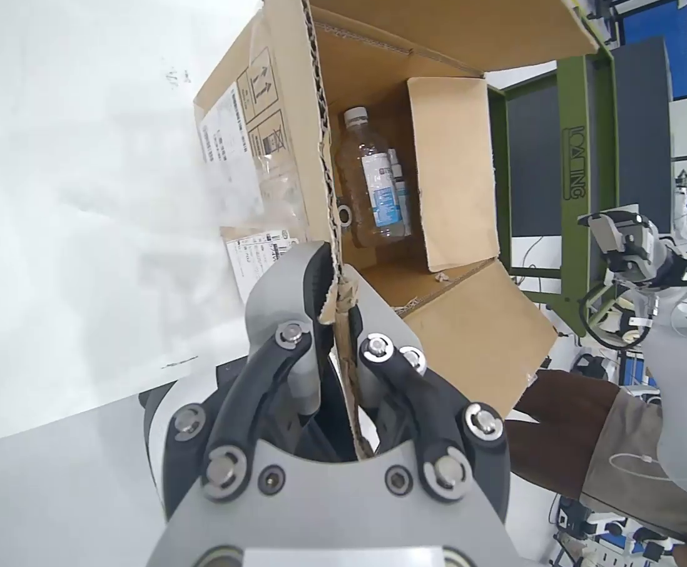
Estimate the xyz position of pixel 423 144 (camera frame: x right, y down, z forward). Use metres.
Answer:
(0.089, -0.153, 0.322)

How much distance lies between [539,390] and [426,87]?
1073 mm

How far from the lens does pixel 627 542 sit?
2.944 metres

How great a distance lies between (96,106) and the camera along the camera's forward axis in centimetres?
24.8

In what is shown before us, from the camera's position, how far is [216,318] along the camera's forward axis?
340 millimetres

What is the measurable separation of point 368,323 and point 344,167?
0.308 m

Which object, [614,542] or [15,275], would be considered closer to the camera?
[15,275]

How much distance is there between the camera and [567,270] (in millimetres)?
688

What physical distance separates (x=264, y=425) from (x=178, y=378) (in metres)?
0.305

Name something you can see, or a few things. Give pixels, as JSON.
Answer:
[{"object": "clear plastic bottle", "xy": [375, 188]}]

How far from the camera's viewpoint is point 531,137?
1.006 m

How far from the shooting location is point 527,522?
3.123 metres

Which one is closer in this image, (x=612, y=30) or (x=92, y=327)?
(x=92, y=327)

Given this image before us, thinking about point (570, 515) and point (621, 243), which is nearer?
point (621, 243)

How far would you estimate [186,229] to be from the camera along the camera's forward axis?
309 millimetres

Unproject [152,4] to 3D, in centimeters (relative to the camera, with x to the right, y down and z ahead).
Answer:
(-18.9, -27.5, 25.9)

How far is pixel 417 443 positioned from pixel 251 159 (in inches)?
8.09

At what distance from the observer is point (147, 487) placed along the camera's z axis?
81.9 cm
